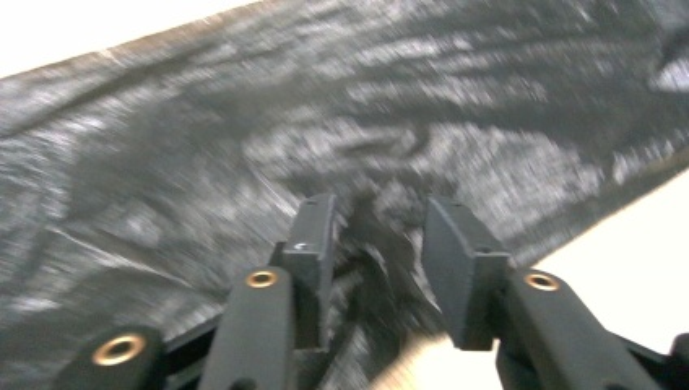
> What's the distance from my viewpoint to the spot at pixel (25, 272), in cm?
~14 cm.
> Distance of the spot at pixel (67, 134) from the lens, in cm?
~18 cm.
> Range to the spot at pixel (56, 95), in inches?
~7 in.
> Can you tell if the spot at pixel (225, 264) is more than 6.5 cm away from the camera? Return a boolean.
True
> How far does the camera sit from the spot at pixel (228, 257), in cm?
~14 cm.
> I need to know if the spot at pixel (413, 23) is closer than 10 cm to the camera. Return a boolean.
False
